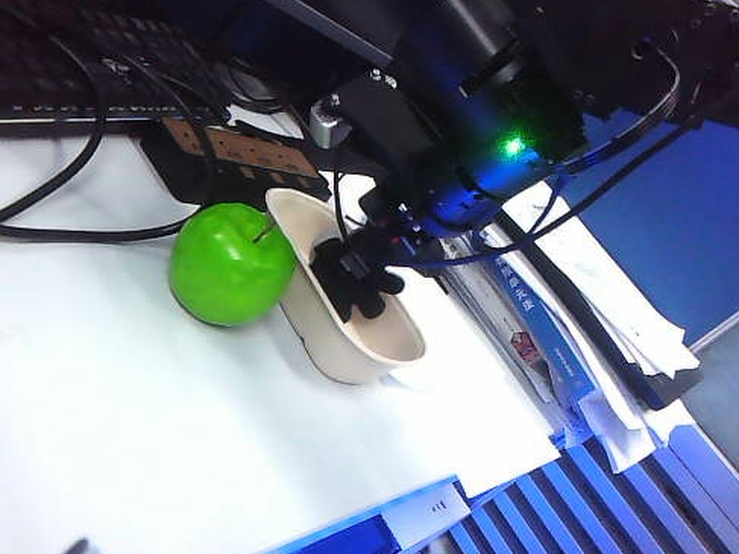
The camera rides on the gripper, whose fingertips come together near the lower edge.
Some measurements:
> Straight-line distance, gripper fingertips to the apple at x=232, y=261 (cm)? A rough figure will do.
The gap is 34 centimeters.
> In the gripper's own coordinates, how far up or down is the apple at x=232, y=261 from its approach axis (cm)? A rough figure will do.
You'd move 12 centimeters down.
